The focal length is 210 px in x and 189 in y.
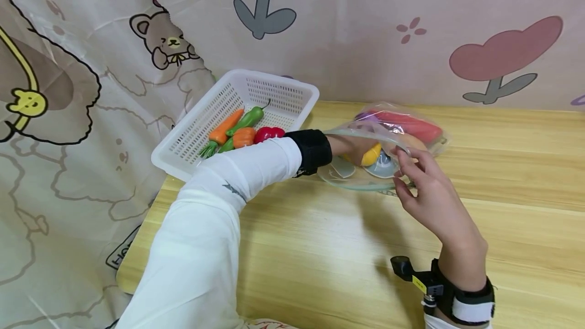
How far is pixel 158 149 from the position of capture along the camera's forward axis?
45.8cm

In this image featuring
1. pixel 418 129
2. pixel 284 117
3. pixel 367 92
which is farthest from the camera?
pixel 284 117

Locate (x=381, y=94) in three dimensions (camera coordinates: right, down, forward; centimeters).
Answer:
(23.0, -19.4, 52.1)

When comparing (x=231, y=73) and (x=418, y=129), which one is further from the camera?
(x=231, y=73)

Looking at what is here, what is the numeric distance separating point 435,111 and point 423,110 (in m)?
0.03

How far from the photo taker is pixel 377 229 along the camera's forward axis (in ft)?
1.40

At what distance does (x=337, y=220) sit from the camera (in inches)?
17.53

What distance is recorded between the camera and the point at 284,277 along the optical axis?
1.308 ft

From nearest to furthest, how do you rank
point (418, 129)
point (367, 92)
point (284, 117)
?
1. point (418, 129)
2. point (367, 92)
3. point (284, 117)

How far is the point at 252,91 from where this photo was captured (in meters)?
0.59

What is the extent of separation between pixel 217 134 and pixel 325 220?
0.36 metres

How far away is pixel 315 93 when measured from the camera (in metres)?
0.48

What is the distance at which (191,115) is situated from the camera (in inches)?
19.56

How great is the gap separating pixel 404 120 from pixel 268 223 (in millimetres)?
388

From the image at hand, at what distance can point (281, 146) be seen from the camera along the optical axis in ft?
0.90

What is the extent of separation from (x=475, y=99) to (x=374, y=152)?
1.028 feet

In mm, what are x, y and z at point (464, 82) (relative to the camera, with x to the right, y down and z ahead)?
(382, -199, 458)

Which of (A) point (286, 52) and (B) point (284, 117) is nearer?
(A) point (286, 52)

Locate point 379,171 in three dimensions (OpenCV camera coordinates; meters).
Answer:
(0.207, 0.016, 0.481)

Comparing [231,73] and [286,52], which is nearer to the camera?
[286,52]

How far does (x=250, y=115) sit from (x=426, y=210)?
1.505ft

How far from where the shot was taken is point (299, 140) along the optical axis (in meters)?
0.29

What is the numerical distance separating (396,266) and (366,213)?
0.14 meters
